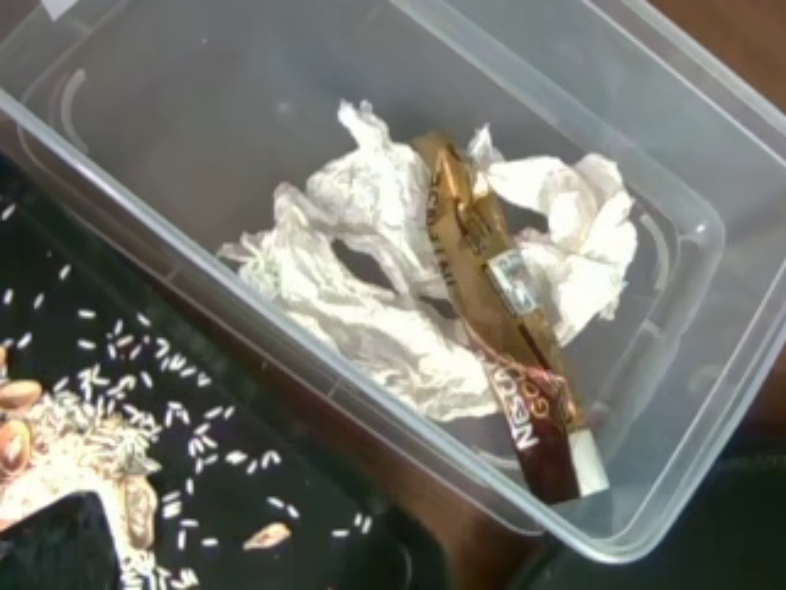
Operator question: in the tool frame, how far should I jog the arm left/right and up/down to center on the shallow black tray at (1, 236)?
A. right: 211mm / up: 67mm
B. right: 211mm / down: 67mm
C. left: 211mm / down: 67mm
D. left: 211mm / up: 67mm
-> C.
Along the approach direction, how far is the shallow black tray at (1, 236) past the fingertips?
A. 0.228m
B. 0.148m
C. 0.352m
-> A.
